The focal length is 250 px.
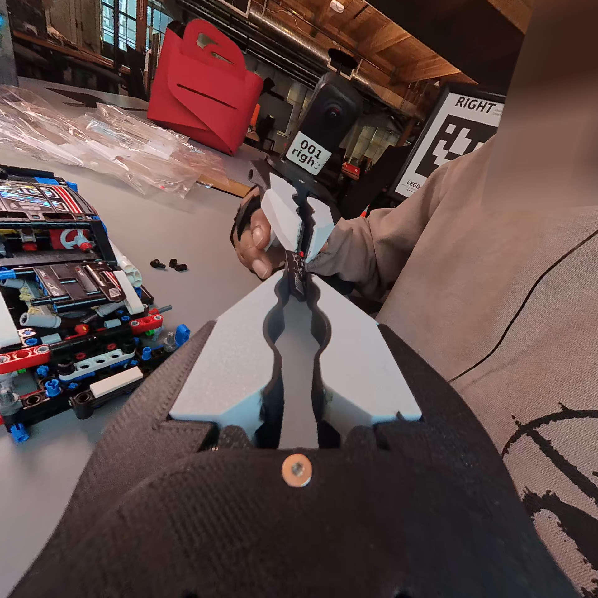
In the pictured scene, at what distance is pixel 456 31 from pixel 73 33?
562.2 centimetres

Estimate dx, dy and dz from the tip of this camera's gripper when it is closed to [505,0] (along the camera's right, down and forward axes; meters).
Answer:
(2.357, -3.396, 2.713)

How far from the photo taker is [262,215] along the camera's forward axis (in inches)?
8.34

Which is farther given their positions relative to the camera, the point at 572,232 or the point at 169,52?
the point at 169,52

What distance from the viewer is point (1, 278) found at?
0.149 m

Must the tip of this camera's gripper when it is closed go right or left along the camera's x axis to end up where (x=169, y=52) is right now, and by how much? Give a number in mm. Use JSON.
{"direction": "left", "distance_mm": 386}

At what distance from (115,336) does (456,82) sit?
0.919 metres

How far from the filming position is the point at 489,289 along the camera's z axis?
220 mm

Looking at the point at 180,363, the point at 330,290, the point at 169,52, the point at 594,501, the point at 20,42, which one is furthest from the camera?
the point at 20,42

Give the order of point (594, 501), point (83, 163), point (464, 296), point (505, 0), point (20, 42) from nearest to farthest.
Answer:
point (594, 501)
point (464, 296)
point (83, 163)
point (20, 42)
point (505, 0)

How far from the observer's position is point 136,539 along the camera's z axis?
41 millimetres

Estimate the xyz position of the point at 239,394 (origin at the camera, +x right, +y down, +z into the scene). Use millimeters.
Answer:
(-16, 26, 69)

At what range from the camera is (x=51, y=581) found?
0.131ft

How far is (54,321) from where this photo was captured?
0.154 meters

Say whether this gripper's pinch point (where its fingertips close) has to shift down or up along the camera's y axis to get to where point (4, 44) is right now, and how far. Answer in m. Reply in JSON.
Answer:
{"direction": "up", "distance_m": 0.404}

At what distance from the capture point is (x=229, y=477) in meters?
0.049

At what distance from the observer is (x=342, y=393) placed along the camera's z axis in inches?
2.74

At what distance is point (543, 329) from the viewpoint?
7.26 inches

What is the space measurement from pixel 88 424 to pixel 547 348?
0.305m

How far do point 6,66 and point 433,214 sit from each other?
0.733 meters

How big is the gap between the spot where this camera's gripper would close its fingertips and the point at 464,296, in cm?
17.9

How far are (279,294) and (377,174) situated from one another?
1368 millimetres

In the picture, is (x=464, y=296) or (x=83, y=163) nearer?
(x=464, y=296)

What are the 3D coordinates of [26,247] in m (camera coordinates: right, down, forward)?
(-0.221, -0.042, 0.203)

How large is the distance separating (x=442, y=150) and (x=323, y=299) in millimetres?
807

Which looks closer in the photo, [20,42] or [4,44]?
[4,44]

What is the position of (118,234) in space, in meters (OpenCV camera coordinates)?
(-0.226, -0.081, 0.314)
